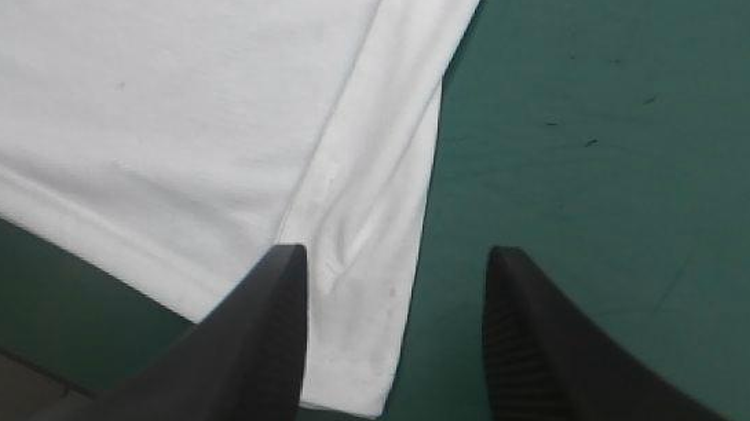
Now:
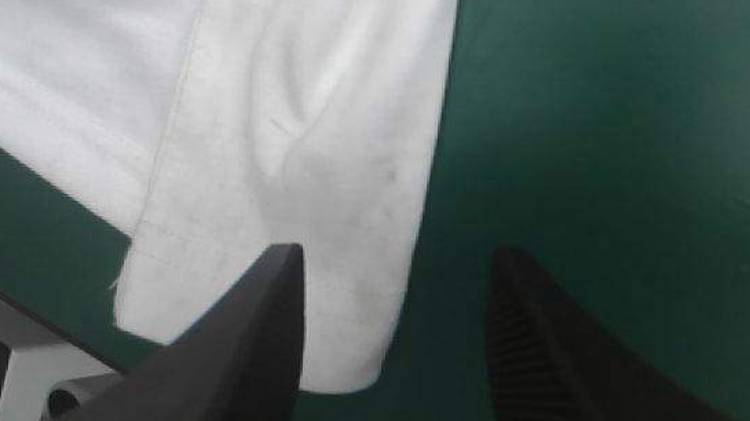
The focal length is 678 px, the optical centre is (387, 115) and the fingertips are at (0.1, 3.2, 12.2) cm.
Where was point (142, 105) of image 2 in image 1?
[241, 263]
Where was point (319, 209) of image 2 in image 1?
[352, 312]
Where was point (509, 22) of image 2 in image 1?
[451, 214]
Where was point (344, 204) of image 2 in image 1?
[366, 308]
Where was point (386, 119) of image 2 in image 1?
[390, 260]
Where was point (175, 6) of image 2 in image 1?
[269, 208]
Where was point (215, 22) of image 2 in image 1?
[297, 213]
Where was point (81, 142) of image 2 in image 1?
[199, 287]
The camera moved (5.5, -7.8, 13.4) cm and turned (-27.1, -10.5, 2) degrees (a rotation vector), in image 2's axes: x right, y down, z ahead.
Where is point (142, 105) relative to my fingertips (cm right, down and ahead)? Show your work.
In image 1: (241, 263)
Lens distortion: small
Corrected for the turn = (241, 263) rotated by (27.1, 10.5, -2) degrees = (368, -62)
Parallax in x = 368 - 142 = 226 px
Pixels from centre = 368 - 387 = -19 px
Depth = (focal length * move right - pixels from centre * move ahead) / parallax = (678 * 5.5 - (-19) * 13.4) / 226 = (3729 - (-254.6)) / 226 = 3983.6 / 226 = 17.6 cm
Right of the camera = (x - centre x) * depth / focal length = (142 - 387) * 17.6 / 678 = -6.4 cm
Down from the camera = (y - centre y) * depth / focal length = (105 - 115) * 17.6 / 678 = -0.3 cm
Offset = (right, down, depth) - fingertips = (-6.4, -0.3, 17.6) - (0.1, 3.2, 12.2) = (-6.5, -3.5, 5.4) cm
Between the fingers? no
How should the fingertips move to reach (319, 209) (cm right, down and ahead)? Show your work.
In image 1: (352, 312)
Lens distortion: small
Corrected for the turn = (352, 312) rotated by (27.1, 10.5, -2) degrees = (480, -17)
Parallax in y = -17 - 209 = -226 px
Pixels from centre = -17 - 115 = -132 px
Depth = (focal length * move down - pixels from centre * move ahead) / parallax = (678 * (-7.8) - (-132) * 13.4) / (-226) = (-5288.4 - (-1768.8)) / (-226) = -3519.6 / (-226) = 15.6 cm
Right of the camera = (x - centre x) * depth / focal length = (319 - 387) * 15.6 / 678 = -1.6 cm
Down from the camera = (y - centre y) * depth / focal length = (209 - 115) * 15.6 / 678 = 2.2 cm
Offset = (right, down, depth) - fingertips = (-1.6, 2.2, 15.6) - (0.1, 3.2, 12.2) = (-1.7, -1.0, 3.4) cm
Between the fingers? no
